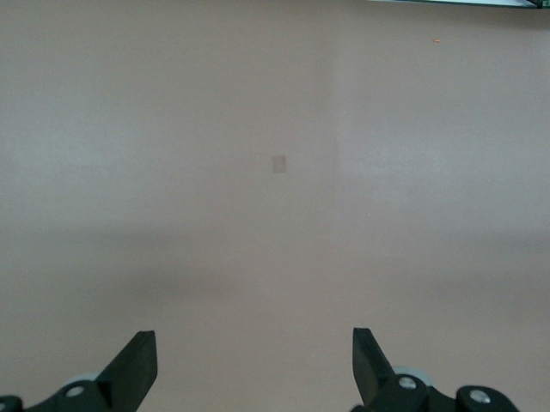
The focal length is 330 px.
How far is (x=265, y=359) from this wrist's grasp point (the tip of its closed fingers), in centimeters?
47.2

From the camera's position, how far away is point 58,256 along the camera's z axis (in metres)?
0.57

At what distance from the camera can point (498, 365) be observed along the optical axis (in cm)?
60.1

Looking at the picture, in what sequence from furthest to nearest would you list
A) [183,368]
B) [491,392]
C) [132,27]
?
1. [183,368]
2. [132,27]
3. [491,392]

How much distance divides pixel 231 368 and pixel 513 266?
1.753 feet

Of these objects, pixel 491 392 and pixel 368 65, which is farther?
pixel 368 65

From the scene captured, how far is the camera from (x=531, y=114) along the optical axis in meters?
0.57

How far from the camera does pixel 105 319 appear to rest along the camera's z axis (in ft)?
1.89

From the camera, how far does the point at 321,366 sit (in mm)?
593

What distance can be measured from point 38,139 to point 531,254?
0.88m

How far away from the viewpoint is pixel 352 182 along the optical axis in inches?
22.48

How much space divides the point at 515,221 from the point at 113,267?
70.6 centimetres

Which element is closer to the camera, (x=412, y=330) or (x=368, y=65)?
(x=368, y=65)

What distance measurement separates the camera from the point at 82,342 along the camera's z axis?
0.58m

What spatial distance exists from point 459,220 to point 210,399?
21.41 inches

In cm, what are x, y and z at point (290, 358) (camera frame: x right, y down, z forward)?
(2.4, 26.5, 59.1)

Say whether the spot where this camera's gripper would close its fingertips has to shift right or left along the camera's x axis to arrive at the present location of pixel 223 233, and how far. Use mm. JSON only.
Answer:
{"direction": "left", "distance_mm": 83}

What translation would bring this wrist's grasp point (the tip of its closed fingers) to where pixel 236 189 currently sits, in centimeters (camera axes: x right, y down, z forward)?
(-5.9, -9.7, 40.3)

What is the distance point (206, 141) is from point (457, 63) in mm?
445

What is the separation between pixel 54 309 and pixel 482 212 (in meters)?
0.77

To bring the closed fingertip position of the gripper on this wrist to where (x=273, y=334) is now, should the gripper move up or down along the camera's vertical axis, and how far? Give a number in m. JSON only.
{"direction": "down", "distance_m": 0.158}

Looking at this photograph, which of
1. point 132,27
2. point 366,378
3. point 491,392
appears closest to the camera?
point 491,392

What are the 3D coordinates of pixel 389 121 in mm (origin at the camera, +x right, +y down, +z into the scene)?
(191, -150, 565)

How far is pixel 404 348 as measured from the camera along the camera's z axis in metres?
0.59

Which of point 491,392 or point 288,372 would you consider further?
point 288,372

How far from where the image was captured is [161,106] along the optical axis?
0.55m

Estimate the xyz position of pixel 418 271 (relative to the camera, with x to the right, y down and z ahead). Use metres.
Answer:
(0.248, 0.109, 0.585)
